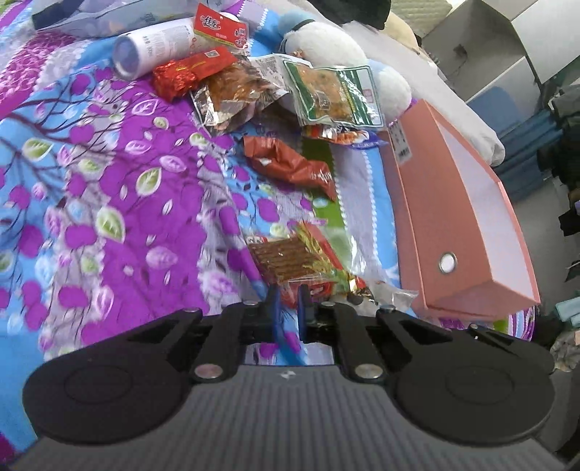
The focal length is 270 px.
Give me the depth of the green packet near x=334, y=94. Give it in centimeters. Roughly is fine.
~32 centimeters
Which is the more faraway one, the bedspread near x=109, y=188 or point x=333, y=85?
Point x=333, y=85
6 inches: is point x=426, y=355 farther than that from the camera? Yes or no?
No
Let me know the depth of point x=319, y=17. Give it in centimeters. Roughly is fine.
~48 centimeters
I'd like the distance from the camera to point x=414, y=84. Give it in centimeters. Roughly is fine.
~58 centimeters
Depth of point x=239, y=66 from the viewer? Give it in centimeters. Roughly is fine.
~27 centimeters
